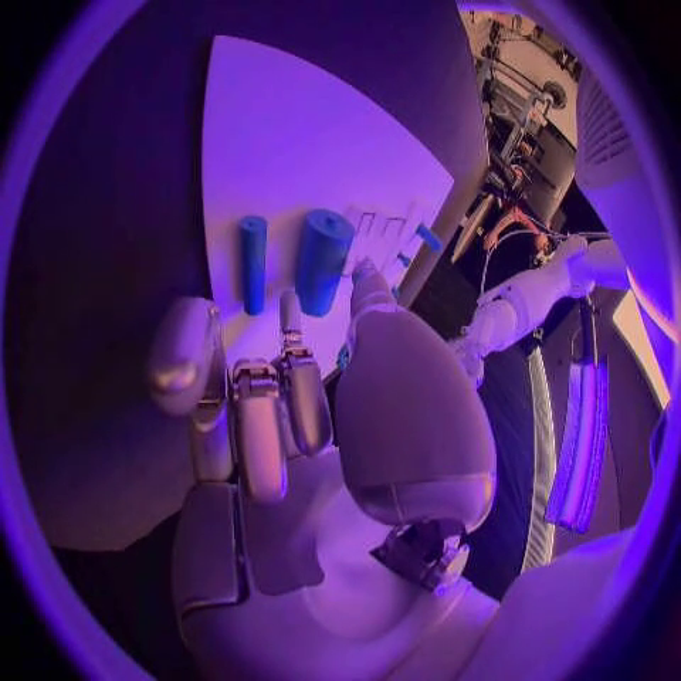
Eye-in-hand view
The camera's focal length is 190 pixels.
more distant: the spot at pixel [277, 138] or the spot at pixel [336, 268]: the spot at pixel [336, 268]
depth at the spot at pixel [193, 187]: 61 mm
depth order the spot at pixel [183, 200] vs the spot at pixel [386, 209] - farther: the spot at pixel [386, 209]
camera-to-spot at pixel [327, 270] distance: 124 mm
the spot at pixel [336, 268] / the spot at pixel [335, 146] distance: 65 mm
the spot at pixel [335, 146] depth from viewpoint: 97 mm
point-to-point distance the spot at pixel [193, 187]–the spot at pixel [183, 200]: 6 mm
